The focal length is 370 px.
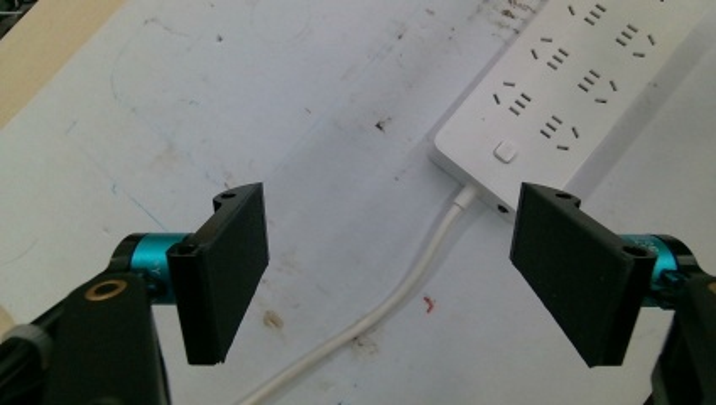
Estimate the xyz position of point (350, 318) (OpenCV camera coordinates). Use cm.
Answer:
(-0.6, 8.3, 26.3)

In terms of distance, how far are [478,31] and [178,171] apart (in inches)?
10.28

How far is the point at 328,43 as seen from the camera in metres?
0.295

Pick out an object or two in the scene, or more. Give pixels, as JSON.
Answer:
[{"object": "white cord", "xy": [406, 286]}]

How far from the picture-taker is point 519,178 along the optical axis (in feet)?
0.784

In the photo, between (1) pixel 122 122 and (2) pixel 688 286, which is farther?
(1) pixel 122 122

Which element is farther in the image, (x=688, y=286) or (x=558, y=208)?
(x=558, y=208)

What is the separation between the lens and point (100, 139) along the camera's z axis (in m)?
0.298

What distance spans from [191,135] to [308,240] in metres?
0.128

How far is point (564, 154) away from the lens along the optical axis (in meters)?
0.239

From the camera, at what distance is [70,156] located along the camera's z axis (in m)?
0.298

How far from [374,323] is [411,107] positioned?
163 mm

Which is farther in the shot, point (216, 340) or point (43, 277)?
point (43, 277)

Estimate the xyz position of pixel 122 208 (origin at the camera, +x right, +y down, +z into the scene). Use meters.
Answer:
(-0.186, 0.005, 0.288)

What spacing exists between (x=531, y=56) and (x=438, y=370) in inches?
8.89

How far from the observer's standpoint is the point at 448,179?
10.66 inches

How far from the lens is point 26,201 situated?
29.5 cm

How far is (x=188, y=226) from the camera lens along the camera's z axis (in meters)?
0.281
